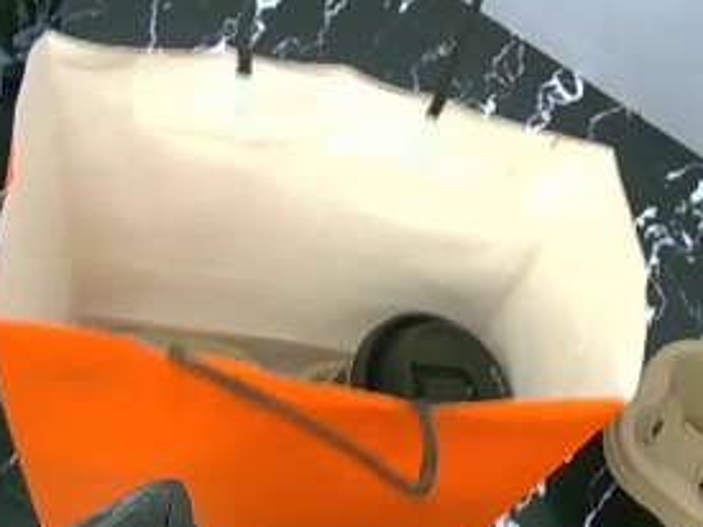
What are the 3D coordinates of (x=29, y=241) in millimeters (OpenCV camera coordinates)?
(-106, -6, 352)

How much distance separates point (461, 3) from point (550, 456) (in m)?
0.482

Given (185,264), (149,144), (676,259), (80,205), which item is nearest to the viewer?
(149,144)

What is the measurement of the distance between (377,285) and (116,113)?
15.7 cm

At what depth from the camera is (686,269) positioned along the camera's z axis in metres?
0.701

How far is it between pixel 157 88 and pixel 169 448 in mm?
133

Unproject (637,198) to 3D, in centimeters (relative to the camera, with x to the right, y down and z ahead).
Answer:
(21.0, -4.8, 72.3)

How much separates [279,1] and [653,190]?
0.301 m

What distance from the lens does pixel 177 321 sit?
0.550 meters

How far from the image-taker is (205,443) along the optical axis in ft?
1.243

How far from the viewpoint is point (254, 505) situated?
1.470 feet

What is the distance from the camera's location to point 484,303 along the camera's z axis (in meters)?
0.504

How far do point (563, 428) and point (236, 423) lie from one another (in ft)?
0.378

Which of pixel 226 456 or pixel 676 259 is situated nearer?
pixel 226 456

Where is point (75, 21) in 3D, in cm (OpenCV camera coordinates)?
(-17.7, -15.5, 70.0)

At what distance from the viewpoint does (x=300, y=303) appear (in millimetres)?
526

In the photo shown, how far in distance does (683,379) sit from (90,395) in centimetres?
38.4

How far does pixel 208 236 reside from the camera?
479 mm

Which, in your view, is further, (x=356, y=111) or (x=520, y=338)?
(x=520, y=338)

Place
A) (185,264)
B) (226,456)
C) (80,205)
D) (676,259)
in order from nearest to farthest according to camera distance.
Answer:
(226,456), (80,205), (185,264), (676,259)

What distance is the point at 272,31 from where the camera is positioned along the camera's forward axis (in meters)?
0.728

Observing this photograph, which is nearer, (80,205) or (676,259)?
(80,205)

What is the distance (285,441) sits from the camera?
0.368 metres
